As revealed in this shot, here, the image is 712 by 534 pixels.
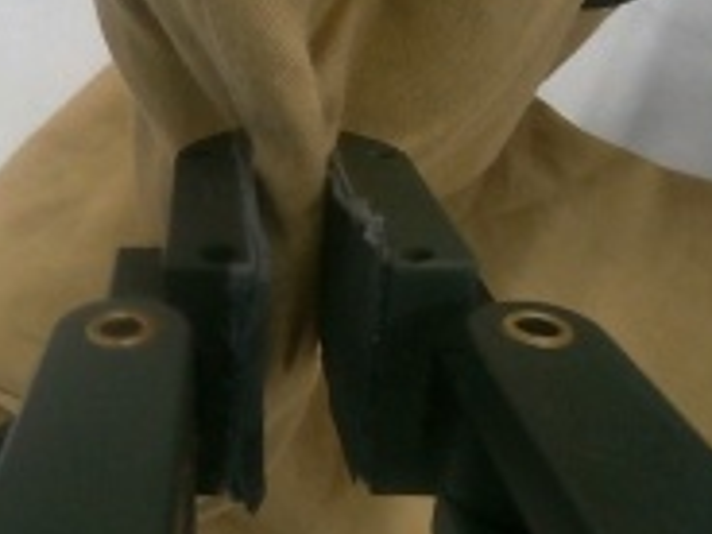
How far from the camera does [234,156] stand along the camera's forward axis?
0.336 feet

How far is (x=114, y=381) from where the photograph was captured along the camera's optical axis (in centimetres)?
6.8

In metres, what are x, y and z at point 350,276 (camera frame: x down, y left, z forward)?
(0.001, 0.001, 0.093)

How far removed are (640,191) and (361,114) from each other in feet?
0.380

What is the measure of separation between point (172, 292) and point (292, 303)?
0.082ft

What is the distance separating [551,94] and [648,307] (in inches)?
3.09

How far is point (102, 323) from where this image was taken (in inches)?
3.00

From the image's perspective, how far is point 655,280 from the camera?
199 millimetres

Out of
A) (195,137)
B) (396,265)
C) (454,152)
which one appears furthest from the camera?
(454,152)

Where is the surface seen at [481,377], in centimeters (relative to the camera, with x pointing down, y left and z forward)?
(1.0, -1.0, 7.5)

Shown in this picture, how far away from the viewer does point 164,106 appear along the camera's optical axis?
10.4cm

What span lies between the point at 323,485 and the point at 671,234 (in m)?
0.108

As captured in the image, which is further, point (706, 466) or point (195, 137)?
point (195, 137)

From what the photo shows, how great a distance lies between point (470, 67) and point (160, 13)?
45 mm

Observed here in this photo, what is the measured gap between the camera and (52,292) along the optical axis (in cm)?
14.3

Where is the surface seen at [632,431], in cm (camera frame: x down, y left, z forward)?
(1.3, -2.1, 6.7)

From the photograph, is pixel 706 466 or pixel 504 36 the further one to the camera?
pixel 504 36

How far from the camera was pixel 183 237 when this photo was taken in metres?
0.086

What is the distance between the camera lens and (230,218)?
0.090 m

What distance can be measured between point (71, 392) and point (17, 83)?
0.156m

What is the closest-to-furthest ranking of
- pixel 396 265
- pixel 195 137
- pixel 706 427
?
pixel 396 265 → pixel 195 137 → pixel 706 427

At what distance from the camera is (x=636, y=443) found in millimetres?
66

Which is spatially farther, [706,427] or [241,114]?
[706,427]
